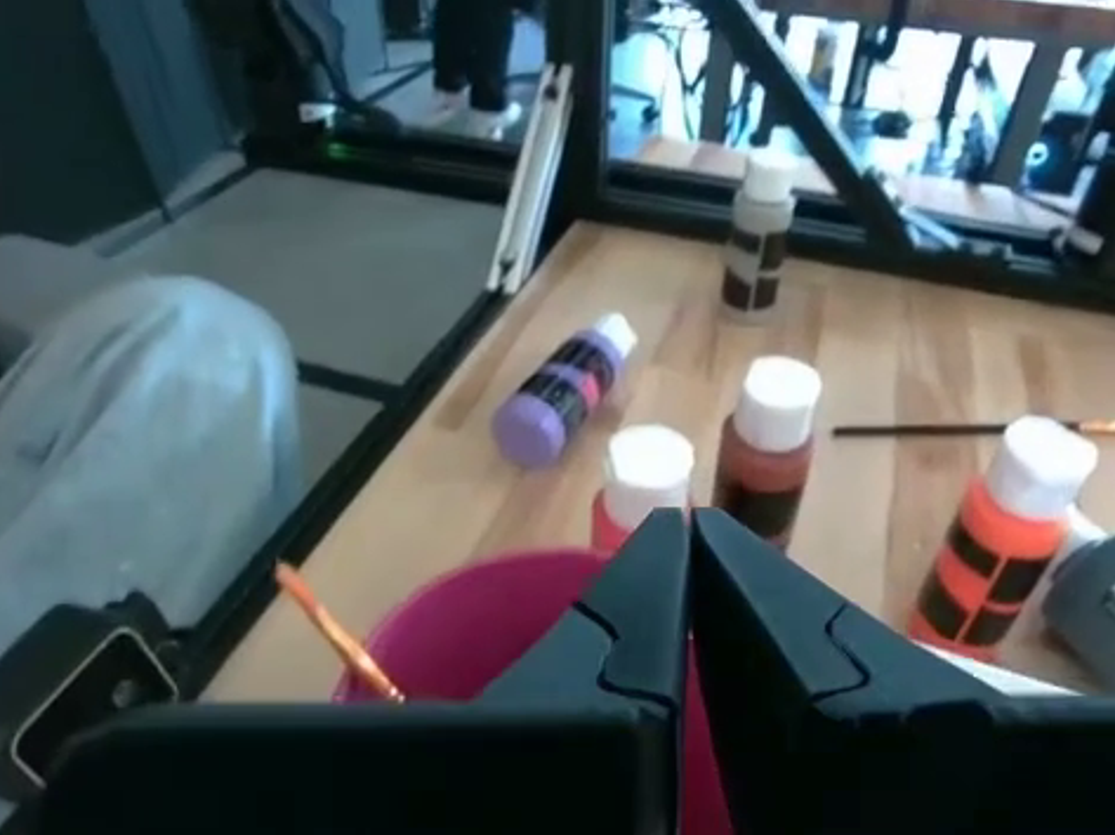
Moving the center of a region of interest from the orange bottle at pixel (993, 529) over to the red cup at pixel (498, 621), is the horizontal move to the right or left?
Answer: left
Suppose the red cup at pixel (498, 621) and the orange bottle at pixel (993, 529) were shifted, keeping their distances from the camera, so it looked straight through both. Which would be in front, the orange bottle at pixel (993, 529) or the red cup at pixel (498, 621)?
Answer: the red cup
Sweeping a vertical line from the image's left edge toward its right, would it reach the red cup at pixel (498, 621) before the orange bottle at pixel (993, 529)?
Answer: yes
